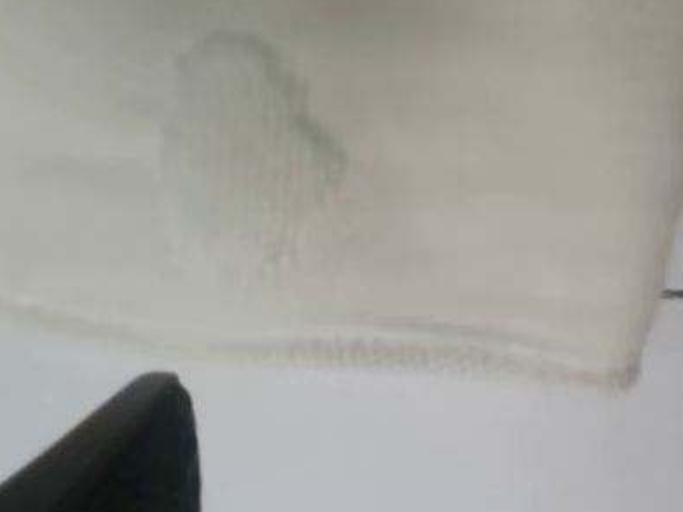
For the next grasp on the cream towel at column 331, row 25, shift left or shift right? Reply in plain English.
Measured against the claw, the cream towel at column 331, row 25 lies left.

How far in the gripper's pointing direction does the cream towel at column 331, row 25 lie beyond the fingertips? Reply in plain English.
Only counting the approach direction, the cream towel at column 331, row 25 is forward of the fingertip plane by 50 millimeters.

